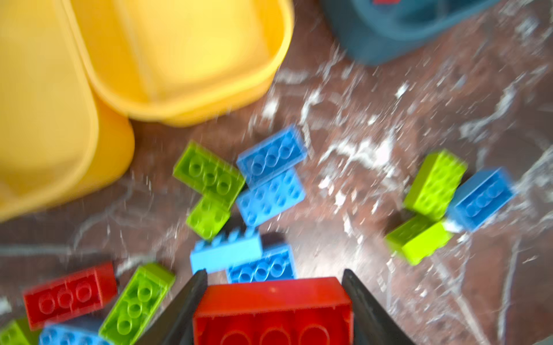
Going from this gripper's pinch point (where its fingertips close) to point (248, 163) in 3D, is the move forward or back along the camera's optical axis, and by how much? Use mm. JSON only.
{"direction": "forward", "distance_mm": 100}

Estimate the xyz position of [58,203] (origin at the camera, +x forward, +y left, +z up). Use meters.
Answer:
(0.199, 0.223, -0.031)

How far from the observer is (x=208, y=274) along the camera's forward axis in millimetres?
206

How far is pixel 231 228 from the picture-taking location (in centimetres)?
21.0

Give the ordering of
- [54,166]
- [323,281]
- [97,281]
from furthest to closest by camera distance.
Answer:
[54,166], [97,281], [323,281]

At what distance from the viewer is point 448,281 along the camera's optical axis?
22.1 cm

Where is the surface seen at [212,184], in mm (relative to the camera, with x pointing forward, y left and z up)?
(190, 61, -12)

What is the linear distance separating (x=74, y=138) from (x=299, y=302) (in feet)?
0.869

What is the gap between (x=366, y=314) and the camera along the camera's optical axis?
0.068 m

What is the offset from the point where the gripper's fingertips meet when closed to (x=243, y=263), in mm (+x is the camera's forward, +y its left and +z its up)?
(94, 30, -33)

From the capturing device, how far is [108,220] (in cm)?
20.3

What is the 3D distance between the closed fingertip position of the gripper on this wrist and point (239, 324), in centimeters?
2.8

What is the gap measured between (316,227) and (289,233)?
3.1 cm

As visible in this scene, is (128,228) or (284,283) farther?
(128,228)

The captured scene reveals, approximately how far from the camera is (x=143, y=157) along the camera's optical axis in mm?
208

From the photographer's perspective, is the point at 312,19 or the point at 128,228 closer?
the point at 128,228

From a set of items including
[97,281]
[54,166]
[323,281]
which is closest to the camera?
[323,281]

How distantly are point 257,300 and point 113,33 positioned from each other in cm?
25.8

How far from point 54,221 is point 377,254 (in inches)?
13.60

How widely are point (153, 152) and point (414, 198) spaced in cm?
28.6

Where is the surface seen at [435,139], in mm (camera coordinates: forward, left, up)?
(231, -191, 36)

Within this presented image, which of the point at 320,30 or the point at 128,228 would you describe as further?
the point at 320,30

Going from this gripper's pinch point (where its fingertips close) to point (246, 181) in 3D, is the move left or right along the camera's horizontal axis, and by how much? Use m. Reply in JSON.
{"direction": "left", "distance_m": 0.028}

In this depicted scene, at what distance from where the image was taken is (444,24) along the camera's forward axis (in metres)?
0.166

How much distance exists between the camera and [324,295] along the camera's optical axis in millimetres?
76

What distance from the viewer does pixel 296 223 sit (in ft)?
0.704

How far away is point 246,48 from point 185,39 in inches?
2.67
